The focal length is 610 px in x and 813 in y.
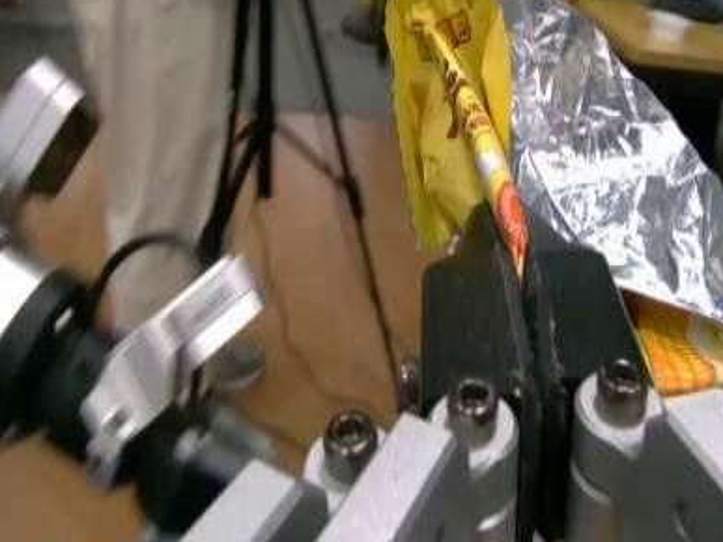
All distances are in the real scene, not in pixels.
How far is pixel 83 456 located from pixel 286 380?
53.04 inches

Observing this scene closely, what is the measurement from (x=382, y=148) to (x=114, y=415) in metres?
2.439

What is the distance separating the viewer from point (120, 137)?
45.95 inches

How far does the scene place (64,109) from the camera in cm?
33.1

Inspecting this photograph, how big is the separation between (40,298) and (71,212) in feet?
6.593

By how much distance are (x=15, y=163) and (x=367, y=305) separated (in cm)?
159.0

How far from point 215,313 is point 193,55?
2.885 ft

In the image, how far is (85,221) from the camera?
2129mm

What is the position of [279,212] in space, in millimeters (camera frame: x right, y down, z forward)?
(-292, -164, 2280)

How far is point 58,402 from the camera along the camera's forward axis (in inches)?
12.60

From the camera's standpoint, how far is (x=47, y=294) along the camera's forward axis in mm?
323

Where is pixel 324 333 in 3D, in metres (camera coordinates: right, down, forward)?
(-0.100, 0.135, 1.799)

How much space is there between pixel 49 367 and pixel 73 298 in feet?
0.091

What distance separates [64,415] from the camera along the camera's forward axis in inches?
12.56

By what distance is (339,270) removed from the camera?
2.032 m

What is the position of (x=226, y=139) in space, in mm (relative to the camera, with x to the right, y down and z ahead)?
(-264, -199, 1250)

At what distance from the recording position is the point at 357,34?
367.7cm

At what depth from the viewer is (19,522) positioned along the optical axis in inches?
52.53
